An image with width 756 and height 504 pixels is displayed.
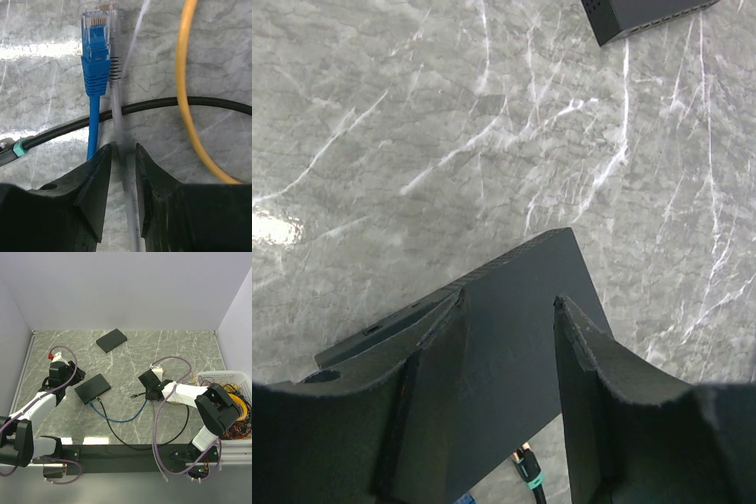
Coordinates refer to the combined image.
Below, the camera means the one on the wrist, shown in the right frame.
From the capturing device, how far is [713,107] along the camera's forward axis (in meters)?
0.38

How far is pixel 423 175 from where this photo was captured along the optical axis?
0.24m

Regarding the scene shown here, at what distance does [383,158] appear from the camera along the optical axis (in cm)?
23.0

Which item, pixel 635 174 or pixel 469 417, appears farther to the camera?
pixel 635 174

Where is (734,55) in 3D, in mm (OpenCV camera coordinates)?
(231, -197, 398)

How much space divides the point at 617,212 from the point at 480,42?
0.503ft

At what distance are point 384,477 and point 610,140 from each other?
289 mm

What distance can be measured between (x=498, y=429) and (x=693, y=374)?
0.20 meters

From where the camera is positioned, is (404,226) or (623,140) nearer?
(404,226)

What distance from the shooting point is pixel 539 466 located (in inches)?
10.54

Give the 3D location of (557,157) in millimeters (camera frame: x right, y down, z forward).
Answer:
(38, -66, 287)

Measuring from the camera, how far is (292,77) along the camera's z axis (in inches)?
8.27

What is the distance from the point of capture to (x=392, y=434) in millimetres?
72

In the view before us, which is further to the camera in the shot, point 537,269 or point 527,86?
point 527,86

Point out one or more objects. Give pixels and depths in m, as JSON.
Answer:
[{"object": "flat black slab", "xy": [507, 347], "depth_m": 0.233}]

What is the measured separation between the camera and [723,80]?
0.39 meters

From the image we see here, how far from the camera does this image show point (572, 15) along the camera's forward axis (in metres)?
0.30

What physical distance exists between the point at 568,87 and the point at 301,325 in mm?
230
